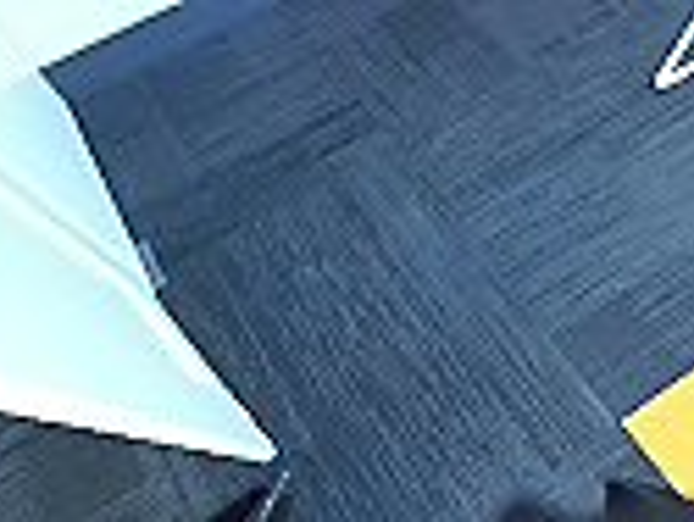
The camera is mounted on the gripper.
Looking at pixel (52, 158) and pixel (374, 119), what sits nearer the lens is pixel (52, 158).
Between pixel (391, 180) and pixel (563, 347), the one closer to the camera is pixel (563, 347).
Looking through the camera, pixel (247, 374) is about 82.3 centimetres away.
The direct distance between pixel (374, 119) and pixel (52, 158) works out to 59.4 centimetres.
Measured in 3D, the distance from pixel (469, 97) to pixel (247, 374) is 71.1 centimetres.
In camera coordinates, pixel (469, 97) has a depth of 101.2 centimetres.
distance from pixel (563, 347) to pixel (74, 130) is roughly 106.5 centimetres
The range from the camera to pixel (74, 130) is 106.5 centimetres.
